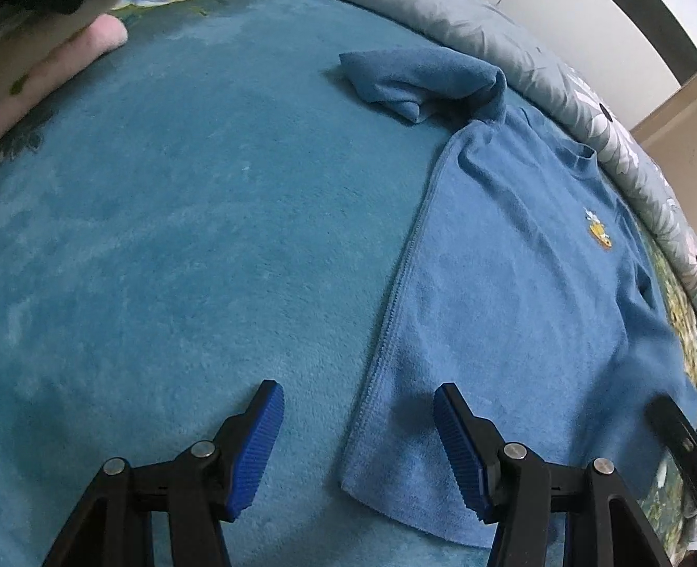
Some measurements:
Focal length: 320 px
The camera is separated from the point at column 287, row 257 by 14.8cm.
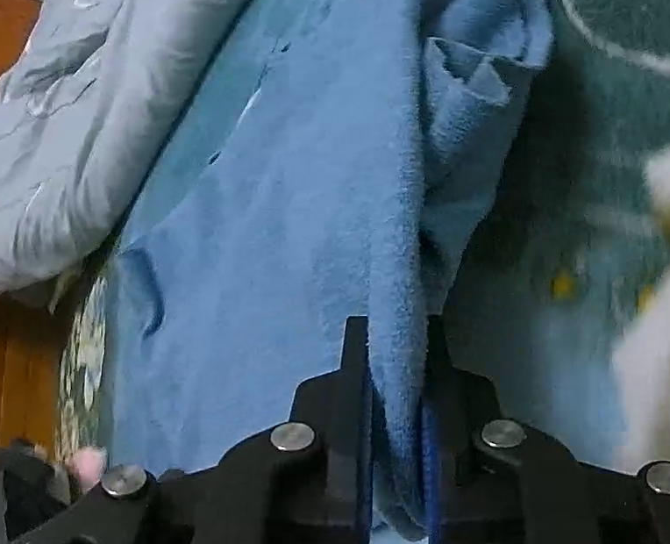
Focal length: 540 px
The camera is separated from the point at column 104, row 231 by 71.4cm.
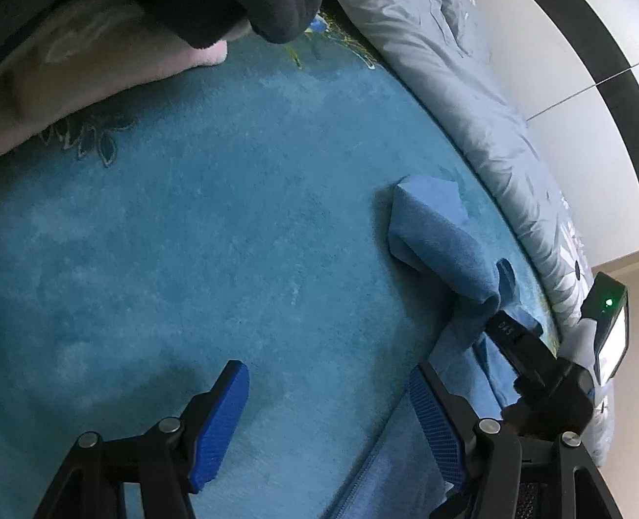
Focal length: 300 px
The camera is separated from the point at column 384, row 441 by 18.2cm.
